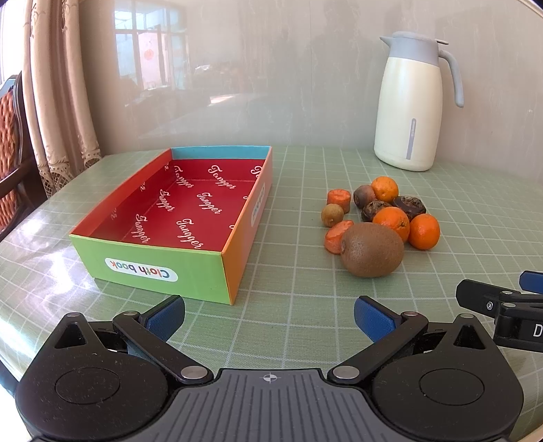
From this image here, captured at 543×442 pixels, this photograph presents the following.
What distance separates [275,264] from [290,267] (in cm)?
1.5

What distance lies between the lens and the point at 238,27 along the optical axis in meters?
0.45

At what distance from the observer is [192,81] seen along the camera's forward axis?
531mm

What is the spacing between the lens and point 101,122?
0.60m

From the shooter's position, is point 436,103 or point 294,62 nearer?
point 436,103

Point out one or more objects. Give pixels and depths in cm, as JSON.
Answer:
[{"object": "box", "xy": [160, 270], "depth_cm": 19.1}]

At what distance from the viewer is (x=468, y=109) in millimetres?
442

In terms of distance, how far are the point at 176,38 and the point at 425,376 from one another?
691 mm

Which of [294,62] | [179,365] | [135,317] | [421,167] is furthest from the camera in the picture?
[294,62]

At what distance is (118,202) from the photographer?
27.4 centimetres

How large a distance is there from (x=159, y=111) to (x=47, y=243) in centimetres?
43.7

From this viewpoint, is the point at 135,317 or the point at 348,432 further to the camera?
the point at 135,317

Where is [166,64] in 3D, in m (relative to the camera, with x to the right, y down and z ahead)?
(-0.255, -0.386, 0.510)

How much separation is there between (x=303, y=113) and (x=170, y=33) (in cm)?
38.3

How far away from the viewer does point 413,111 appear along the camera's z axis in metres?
0.38

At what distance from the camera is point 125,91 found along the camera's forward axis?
0.55 meters

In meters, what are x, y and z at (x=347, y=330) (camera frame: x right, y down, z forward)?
(0.059, 0.084, 0.181)

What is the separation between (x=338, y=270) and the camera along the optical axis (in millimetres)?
240
